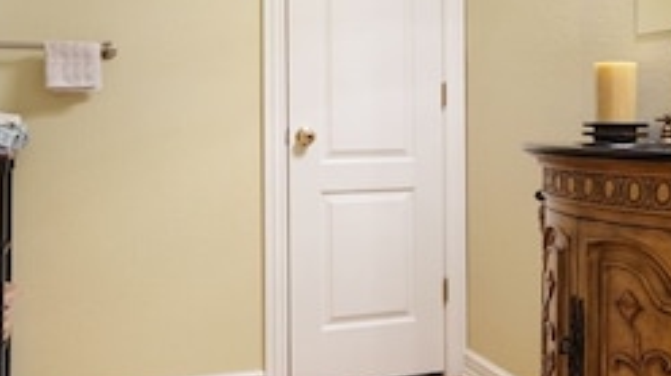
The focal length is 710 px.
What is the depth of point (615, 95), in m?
1.67
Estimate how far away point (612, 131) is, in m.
1.61
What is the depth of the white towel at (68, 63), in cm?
223.1
